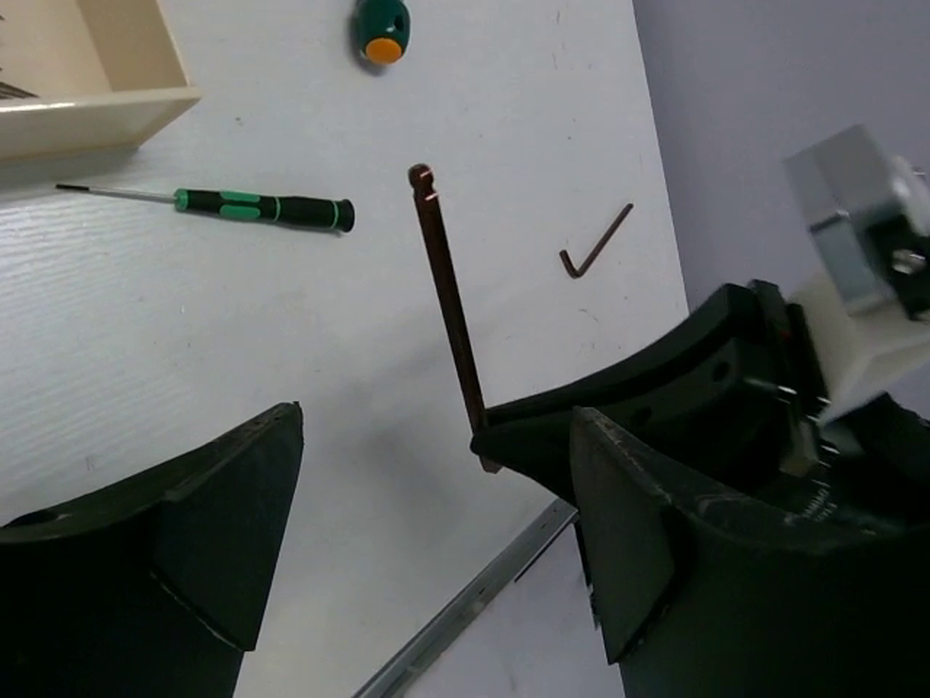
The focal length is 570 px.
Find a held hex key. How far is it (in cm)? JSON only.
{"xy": [448, 306], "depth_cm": 20.7}
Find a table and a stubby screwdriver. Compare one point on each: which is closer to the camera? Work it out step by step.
Table: at (465, 611), depth ~ 41.8 cm
Stubby screwdriver: at (382, 26), depth ~ 33.9 cm
Depths: 33.9 < 41.8
Answer: stubby screwdriver
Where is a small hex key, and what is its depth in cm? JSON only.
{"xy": [603, 243], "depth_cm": 57.1}
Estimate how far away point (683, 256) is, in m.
0.743
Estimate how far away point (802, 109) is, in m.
0.601
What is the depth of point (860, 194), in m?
0.150
